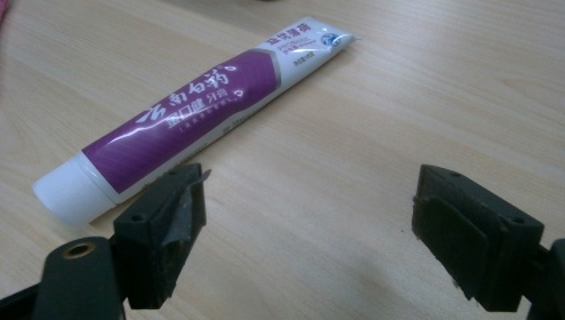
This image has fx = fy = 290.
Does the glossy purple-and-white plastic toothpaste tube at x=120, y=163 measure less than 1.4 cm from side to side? no
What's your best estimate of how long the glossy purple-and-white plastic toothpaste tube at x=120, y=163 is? Looks like 18.4 cm.
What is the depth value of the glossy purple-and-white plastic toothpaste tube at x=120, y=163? It's about 12.9 cm away.
